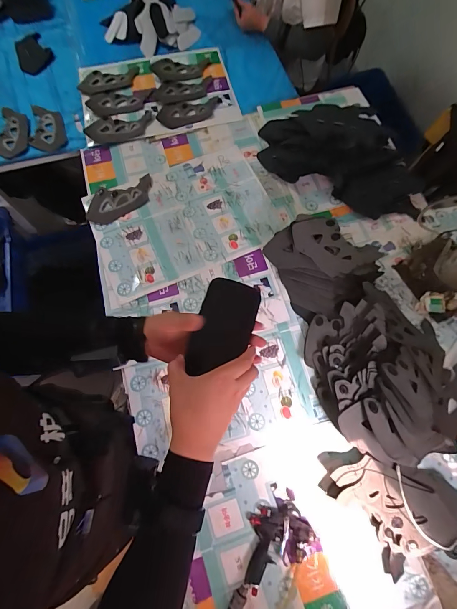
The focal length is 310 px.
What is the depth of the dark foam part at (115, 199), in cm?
96.5
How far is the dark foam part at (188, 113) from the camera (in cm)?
107.4
